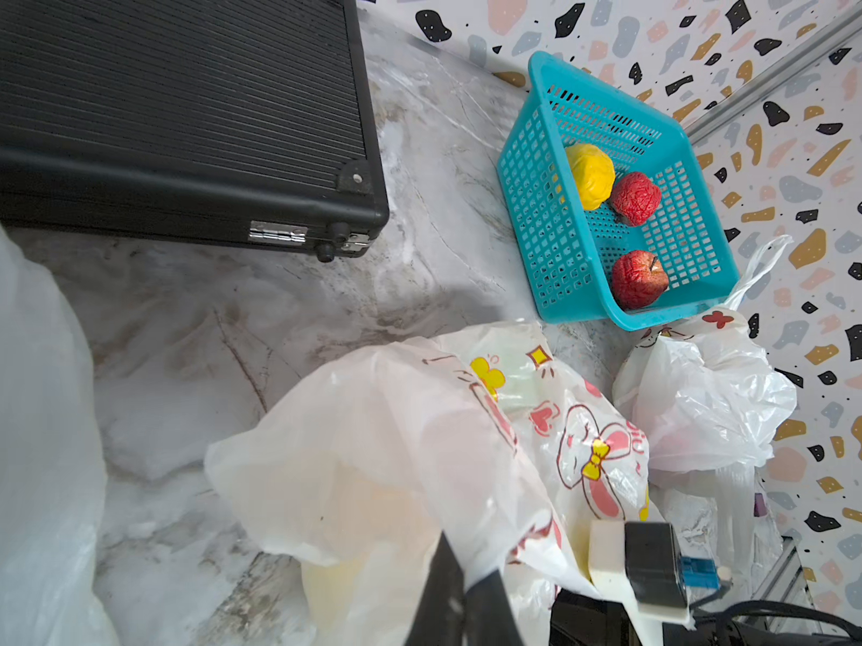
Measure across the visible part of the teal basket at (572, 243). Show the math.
Real span ≈ 25.6 cm
Edges: (568, 64), (648, 326)
Span in the image = √((648 - 568)² + (326 - 64)²) = 274 px
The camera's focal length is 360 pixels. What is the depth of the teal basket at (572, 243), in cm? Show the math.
Depth = focal length × real span / span in the image = 360 × 25.6 / 274 = 33.6 cm
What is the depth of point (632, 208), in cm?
50.9
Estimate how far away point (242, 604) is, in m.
0.199
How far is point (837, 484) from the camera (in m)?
0.594
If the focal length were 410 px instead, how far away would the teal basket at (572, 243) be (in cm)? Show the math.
Depth = focal length × real span / span in the image = 410 × 25.6 / 274 = 38.3 cm
